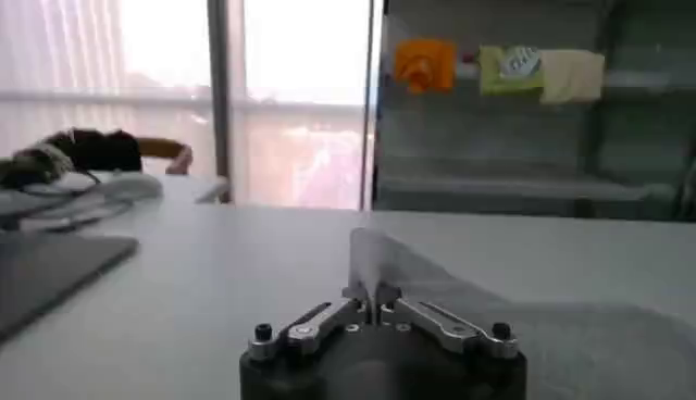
Q1. Distance of the point at (313,164) from the lens?
A1. approx. 1.76 m

Q2. Estimate how far from the lens the point at (42,288) is.
A2. approx. 0.32 m

Q3. Say the depth of the point at (39,271).
A3. approx. 0.35 m

